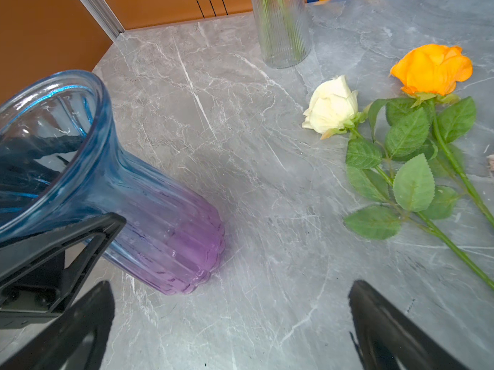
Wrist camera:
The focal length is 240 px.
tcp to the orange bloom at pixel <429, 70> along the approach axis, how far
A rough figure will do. 22 cm
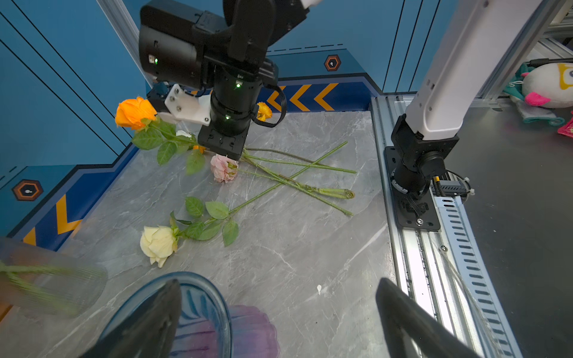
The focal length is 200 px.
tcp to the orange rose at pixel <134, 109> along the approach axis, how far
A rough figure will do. 33 cm
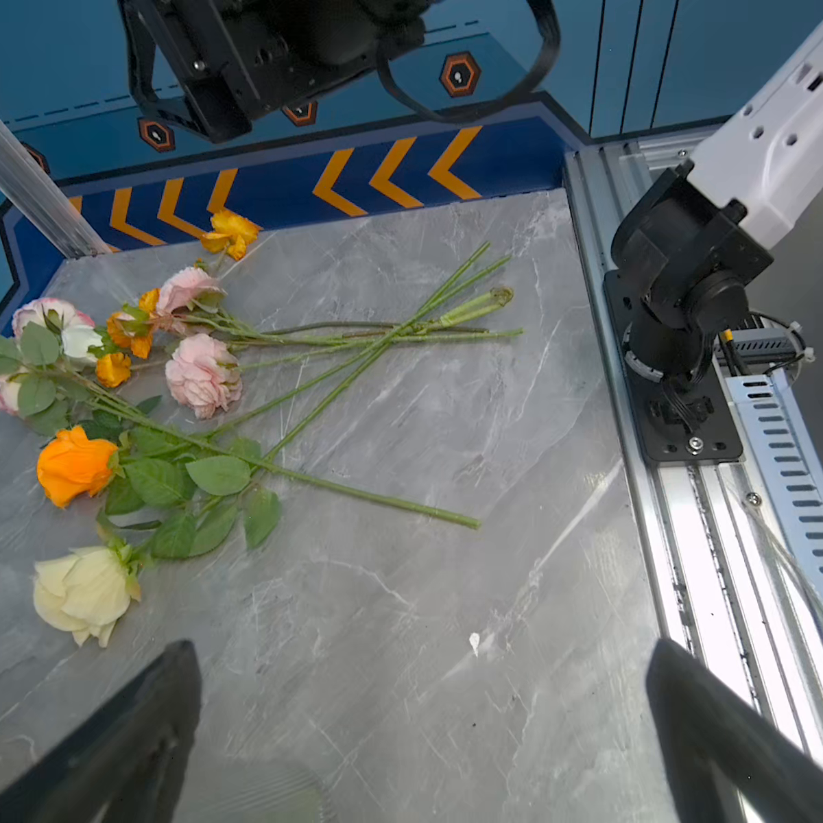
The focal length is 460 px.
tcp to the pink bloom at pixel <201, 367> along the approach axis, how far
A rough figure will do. 35 cm
